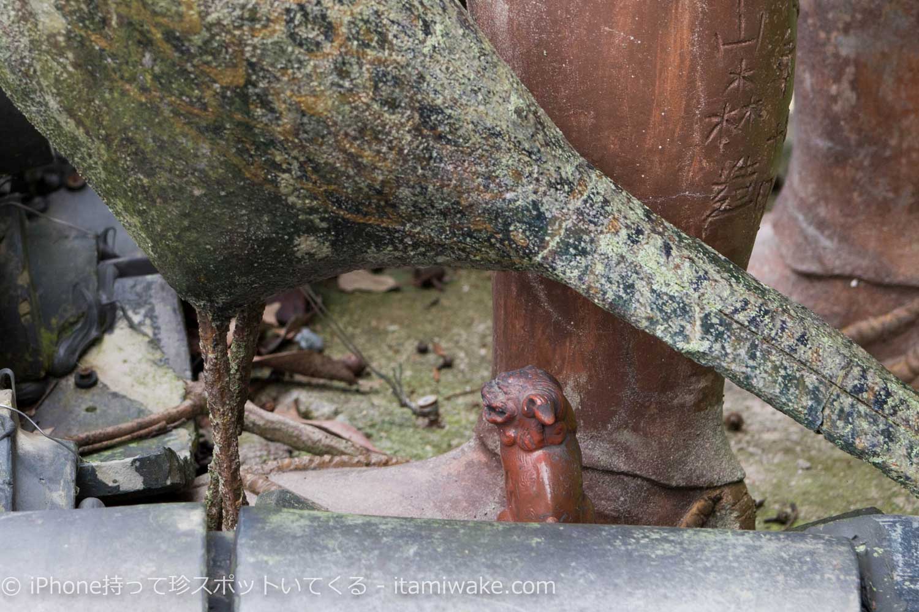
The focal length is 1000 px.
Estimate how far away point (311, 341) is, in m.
2.461
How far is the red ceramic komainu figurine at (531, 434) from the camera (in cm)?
119.0
